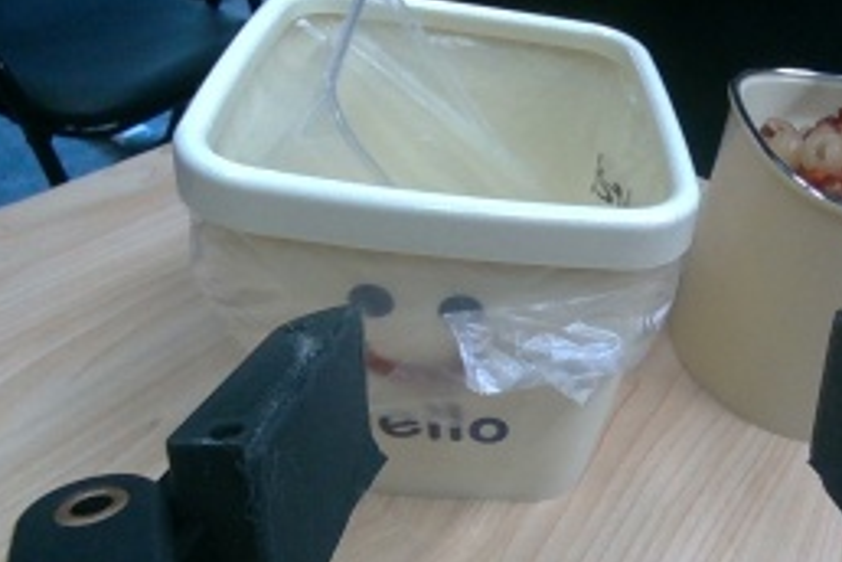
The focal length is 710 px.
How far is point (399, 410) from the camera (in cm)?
25.1
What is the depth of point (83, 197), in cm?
40.8
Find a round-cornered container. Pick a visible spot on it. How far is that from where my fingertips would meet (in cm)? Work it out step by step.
Where the fingertips would meet: pixel (593, 374), depth: about 11.2 cm
Round-cornered container: pixel (510, 289), depth: about 21.1 cm
Forward = object depth - fingertip depth = 21.1 - 11.2 = 9.9 cm
Right of the fingertips: about -1.5 cm
Down from the fingertips: about -1.9 cm
Straight-line distance = sqrt(forward^2 + right^2 + down^2) = sqrt(9.9^2 + (-1.5)^2 + (-1.9)^2) = 10.2 cm
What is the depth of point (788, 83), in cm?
35.6
